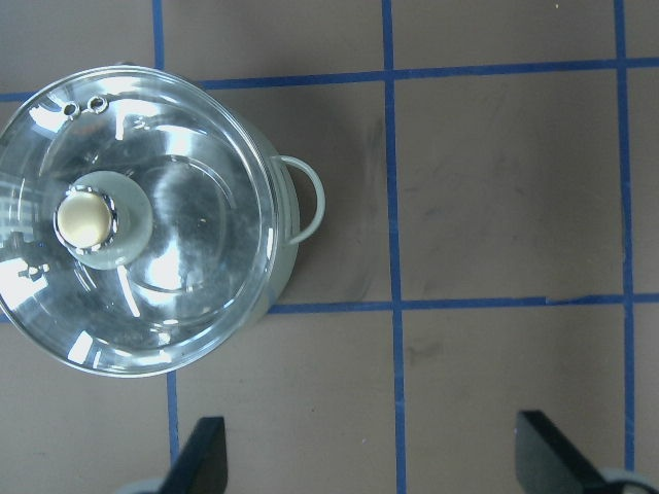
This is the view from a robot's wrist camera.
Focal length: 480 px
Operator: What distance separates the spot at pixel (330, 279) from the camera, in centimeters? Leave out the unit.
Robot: 49.9
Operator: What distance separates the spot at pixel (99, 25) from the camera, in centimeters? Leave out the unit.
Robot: 50.1
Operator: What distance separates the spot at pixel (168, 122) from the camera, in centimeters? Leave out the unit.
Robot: 41.0
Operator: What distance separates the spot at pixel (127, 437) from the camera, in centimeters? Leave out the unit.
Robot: 51.7
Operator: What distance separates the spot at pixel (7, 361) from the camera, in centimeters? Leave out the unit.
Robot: 52.1
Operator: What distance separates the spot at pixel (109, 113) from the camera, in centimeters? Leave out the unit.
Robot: 39.5
